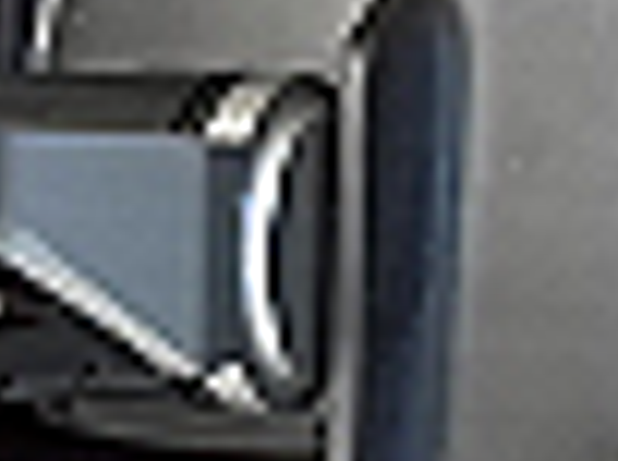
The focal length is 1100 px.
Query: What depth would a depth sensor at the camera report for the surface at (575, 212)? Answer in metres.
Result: Approx. 0.396 m.
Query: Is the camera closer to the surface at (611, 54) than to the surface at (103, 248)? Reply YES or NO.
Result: NO.
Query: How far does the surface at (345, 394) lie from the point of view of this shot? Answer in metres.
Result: Approx. 0.400 m.
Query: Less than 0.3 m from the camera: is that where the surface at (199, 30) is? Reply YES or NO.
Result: NO.
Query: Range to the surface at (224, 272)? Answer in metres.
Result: Approx. 0.360 m.
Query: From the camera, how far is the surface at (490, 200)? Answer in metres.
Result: Approx. 0.409 m.
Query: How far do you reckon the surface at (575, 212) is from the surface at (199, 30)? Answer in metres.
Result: Approx. 0.205 m.
